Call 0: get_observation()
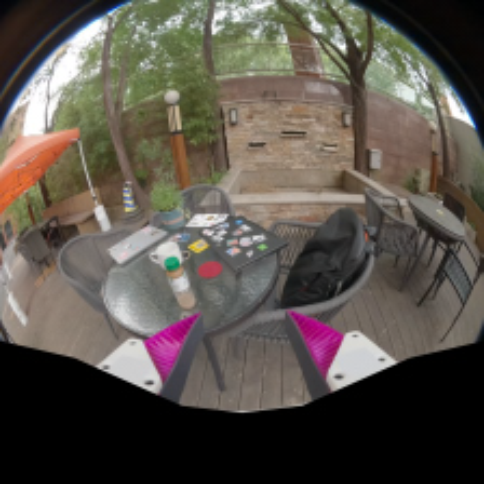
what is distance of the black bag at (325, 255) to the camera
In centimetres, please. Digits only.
66
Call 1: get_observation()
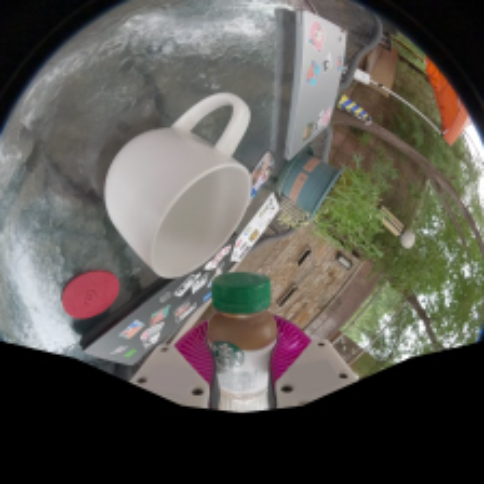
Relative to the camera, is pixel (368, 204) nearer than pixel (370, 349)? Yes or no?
Yes
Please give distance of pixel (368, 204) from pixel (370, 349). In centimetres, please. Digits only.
405
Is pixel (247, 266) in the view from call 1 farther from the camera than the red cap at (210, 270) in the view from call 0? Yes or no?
Yes
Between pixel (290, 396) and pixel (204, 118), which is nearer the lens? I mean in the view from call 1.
pixel (290, 396)
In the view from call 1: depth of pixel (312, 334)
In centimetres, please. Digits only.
309
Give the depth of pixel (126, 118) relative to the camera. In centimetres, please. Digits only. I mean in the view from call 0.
279
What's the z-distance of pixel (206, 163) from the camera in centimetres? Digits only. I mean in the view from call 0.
345
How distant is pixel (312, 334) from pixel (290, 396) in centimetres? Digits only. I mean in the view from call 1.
365
